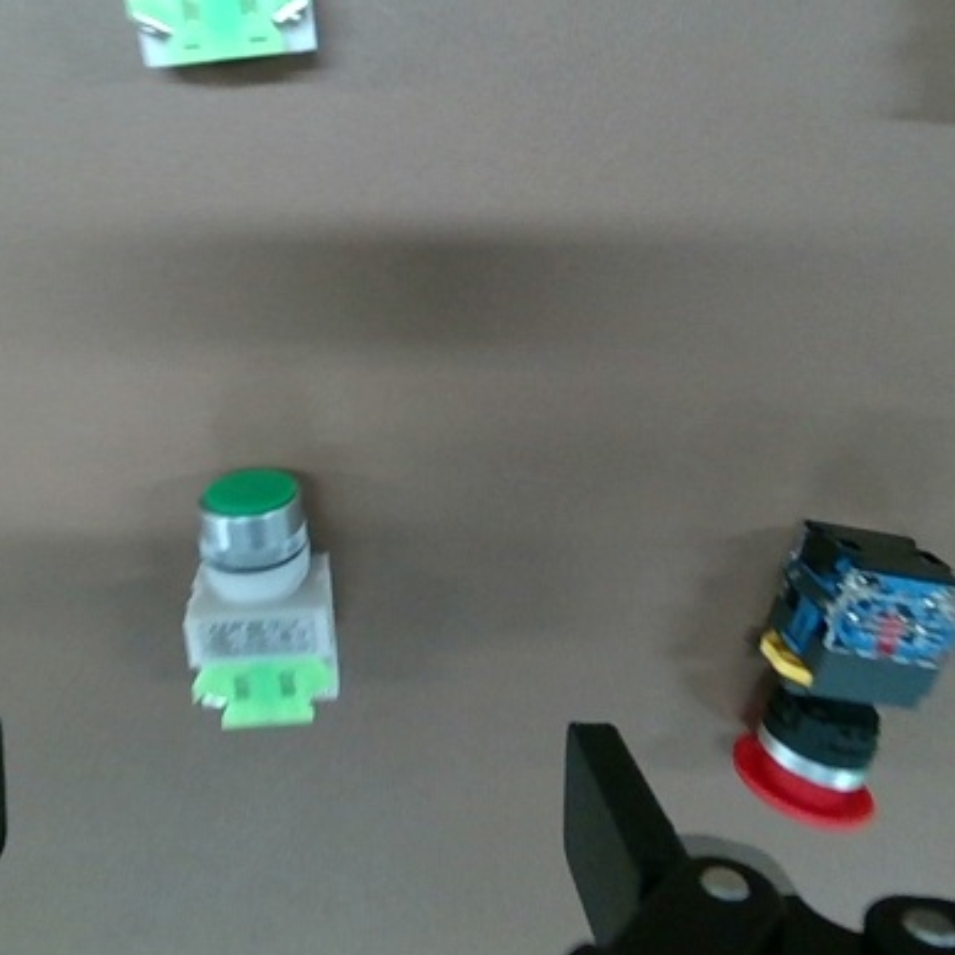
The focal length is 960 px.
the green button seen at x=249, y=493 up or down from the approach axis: Up.
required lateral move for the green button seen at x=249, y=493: Left.
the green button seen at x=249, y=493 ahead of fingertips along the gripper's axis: 3.3 in.
